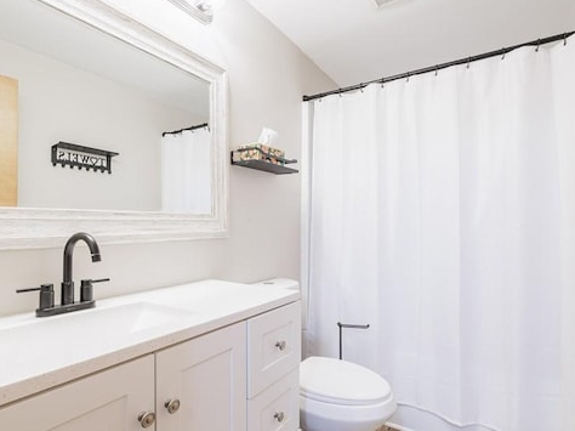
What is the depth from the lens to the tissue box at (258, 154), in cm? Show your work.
Edge pixels: (230, 153), (284, 154)
Real size across the line of sight ~ 27.0 cm
Size in the image = sqrt((284 - 230)**2 + (154 - 153)**2) = 54 px
Focal length ~ 330 px
Depth = focal length * real size / size in the image = 330 * 27.0 / 54 = 165.0 cm
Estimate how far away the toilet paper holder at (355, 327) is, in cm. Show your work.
Edge pixels: (341, 321), (341, 359)
Real size across the line of sight ~ 23.5 cm
Size in the image = 359 - 321 = 38 px
Depth = focal length * real size / size in the image = 330 * 23.5 / 38 = 204.1 cm
